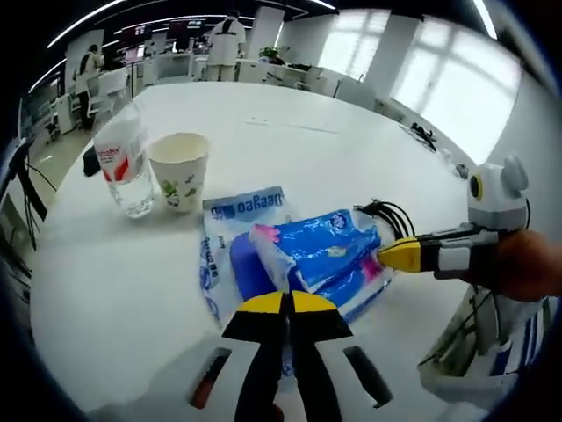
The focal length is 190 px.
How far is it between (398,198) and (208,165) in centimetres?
39.7

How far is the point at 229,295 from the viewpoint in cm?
15.8

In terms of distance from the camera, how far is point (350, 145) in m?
0.498

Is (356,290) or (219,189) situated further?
(219,189)

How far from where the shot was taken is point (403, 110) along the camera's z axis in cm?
207.4

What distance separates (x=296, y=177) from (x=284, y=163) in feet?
0.141

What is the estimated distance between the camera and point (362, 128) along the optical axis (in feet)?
2.227

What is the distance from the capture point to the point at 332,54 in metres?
3.146

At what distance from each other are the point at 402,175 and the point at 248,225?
48.8cm

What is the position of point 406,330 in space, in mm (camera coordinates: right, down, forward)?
(157, 158, 169)

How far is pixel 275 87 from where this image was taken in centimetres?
83.7

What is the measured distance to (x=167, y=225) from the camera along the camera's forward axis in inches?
7.60

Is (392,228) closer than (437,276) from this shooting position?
No

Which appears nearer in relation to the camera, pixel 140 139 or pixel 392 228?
pixel 140 139

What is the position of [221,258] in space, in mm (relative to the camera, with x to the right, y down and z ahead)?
(-68, 50, 181)

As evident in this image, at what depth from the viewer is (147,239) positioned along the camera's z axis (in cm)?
17.2

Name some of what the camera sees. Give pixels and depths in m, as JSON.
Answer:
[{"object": "white round table", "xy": [290, 141], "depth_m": 0.409}, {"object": "crinkled blue plastic tissue pack", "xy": [326, 255], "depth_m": 0.149}]

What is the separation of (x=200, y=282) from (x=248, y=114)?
1.525ft
